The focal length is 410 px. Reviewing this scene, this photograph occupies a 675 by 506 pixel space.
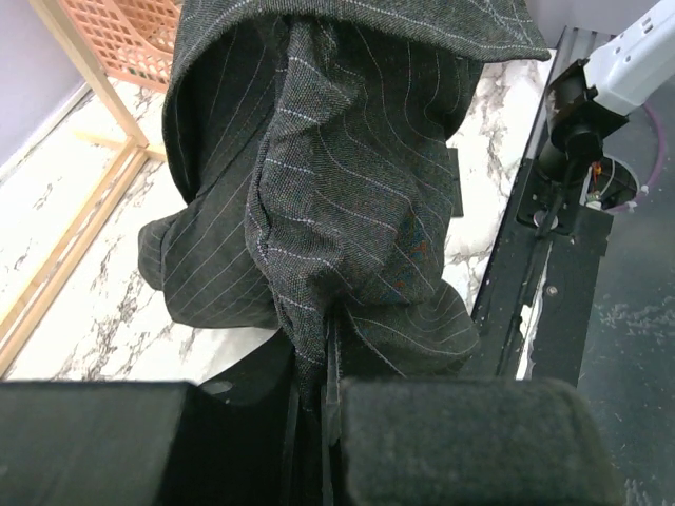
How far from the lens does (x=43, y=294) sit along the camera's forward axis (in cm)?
51.9

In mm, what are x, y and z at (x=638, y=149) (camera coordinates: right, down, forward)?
(421, -155, 578)

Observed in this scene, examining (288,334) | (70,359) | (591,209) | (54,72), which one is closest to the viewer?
(288,334)

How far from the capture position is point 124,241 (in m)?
0.57

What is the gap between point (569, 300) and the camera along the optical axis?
1.602ft

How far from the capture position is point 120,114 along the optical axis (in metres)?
0.55

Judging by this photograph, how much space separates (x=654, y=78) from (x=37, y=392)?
0.53 metres

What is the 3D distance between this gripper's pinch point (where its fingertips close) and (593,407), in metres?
0.42

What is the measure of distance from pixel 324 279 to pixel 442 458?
0.253 ft

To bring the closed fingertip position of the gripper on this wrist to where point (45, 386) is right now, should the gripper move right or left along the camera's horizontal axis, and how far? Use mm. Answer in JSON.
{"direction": "left", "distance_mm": 17}

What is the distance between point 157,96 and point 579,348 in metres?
0.73

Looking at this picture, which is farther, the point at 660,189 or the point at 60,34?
the point at 660,189

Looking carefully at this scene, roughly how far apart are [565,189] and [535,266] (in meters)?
0.12

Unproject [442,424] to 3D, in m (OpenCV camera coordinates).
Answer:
(0.008, 0.013, 0.031)

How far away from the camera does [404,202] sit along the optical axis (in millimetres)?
132

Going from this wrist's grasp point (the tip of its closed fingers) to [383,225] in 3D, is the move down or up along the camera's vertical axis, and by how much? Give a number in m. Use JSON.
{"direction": "up", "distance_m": 0.028}

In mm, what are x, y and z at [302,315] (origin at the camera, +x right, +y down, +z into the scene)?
(-10, 14, 101)

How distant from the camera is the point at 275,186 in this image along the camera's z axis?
0.10 m

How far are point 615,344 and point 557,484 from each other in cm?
53.0

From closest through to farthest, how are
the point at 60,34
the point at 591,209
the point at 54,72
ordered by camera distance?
the point at 60,34, the point at 591,209, the point at 54,72

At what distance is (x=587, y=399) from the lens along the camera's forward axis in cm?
43.8

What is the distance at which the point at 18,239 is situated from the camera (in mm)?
580

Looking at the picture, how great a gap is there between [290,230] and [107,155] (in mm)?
663

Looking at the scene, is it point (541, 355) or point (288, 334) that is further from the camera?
point (541, 355)

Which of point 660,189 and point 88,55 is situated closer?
point 88,55

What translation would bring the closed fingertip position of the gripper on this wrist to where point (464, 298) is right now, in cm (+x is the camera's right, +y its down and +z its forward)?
(15.6, 3.0, 35.1)

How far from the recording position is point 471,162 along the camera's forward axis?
23.17 inches
